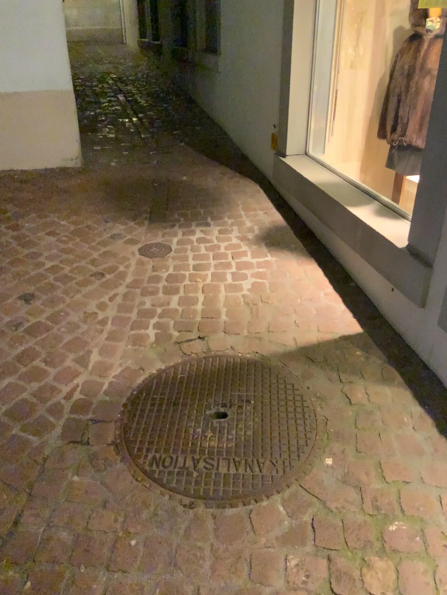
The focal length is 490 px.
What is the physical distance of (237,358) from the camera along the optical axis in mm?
2062

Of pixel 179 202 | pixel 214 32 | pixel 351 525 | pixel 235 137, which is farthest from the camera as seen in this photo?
pixel 214 32

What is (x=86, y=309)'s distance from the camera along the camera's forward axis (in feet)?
7.65

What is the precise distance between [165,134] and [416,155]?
2672mm

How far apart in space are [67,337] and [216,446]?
0.88 metres

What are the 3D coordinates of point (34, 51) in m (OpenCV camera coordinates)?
(-1.33, -1.70, 3.50)

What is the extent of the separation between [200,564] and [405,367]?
3.59 feet

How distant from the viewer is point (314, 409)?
70.9 inches

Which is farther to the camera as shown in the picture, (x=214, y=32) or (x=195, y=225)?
(x=214, y=32)

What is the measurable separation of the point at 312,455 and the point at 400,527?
0.33 metres

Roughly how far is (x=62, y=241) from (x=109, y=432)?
1.48m

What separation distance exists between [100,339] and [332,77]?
7.58ft

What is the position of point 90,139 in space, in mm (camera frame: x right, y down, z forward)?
(-1230, -1417, 4621)

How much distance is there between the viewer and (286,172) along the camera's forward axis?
3.23 metres

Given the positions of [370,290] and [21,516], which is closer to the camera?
[21,516]

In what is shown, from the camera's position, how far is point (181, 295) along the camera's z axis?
2.45 meters

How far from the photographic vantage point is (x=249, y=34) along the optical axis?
389cm

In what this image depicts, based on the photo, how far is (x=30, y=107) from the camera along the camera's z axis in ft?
11.9

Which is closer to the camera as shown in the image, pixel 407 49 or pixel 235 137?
pixel 407 49

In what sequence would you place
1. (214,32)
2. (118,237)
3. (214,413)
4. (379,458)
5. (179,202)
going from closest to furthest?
(379,458) < (214,413) < (118,237) < (179,202) < (214,32)

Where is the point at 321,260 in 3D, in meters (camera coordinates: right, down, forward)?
(0.54, -0.17, 2.72)

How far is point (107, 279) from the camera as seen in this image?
2.57 meters

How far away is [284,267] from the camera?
267 cm
